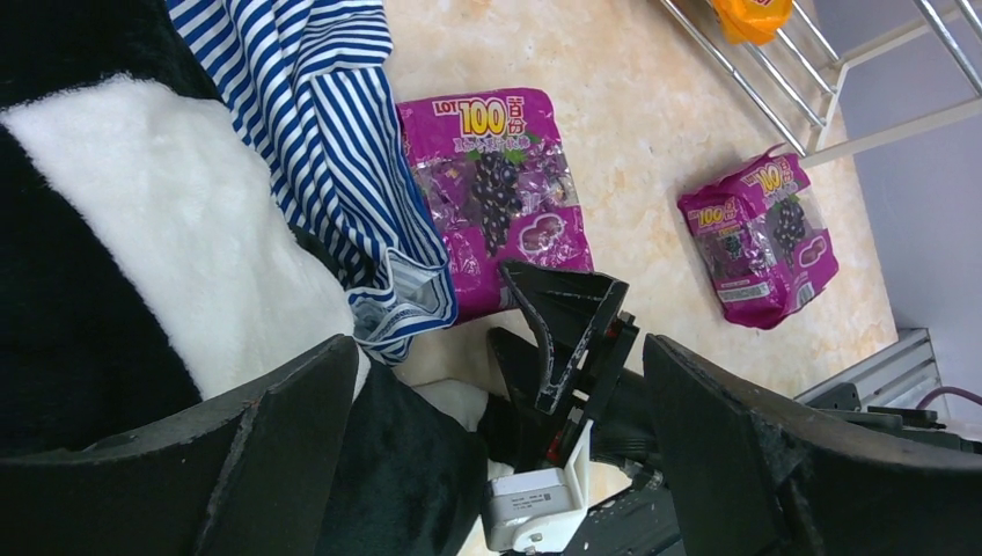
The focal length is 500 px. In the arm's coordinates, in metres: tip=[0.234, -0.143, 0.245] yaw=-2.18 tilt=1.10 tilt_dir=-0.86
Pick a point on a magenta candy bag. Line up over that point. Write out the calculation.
Magenta candy bag: at (752, 214)
Spot straight below the gripper: (353, 357)
Error right in the picture ≈ 0.344 m
Error up in the picture ≈ 0.133 m
Picture right, in the arm's axes = (cos(yaw), sin(yaw)) = (cos(-2.18), sin(-2.18)) = (-0.572, -0.820)
Picture up, in the arm's axes = (-sin(yaw), cos(yaw)) = (0.820, -0.572)
Move = error right * picture right + error up * picture up = 0.344 * (-0.572, -0.820) + 0.133 * (0.820, -0.572) = (-0.088, -0.358) m
Target = tip + move = (0.234, -0.143) + (-0.088, -0.358) = (0.146, -0.501) m
Distance to move = sqrt((-0.088)^2 + (-0.358)^2) = 0.369 m
Lined up before moving (within 0.02 m)? 0.369 >= 0.02, so no
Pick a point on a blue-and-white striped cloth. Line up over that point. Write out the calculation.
Blue-and-white striped cloth: at (291, 55)
Spot straight below the gripper: (353, 357)
Error right in the picture ≈ -0.058 m
Error up in the picture ≈ 0.200 m
Picture right, in the arm's axes = (cos(yaw), sin(yaw)) = (cos(-2.18), sin(-2.18)) = (-0.572, -0.820)
Picture up, in the arm's axes = (-sin(yaw), cos(yaw)) = (0.820, -0.572)
Move = error right * picture right + error up * picture up = -0.058 * (-0.572, -0.820) + 0.200 * (0.820, -0.572) = (0.197, -0.067) m
Target = tip + move = (0.234, -0.143) + (0.197, -0.067) = (0.431, -0.210) m
Distance to move = sqrt(0.197^2 + (-0.067)^2) = 0.208 m
Lined up before moving (within 0.02 m)? 0.208 >= 0.02, so no
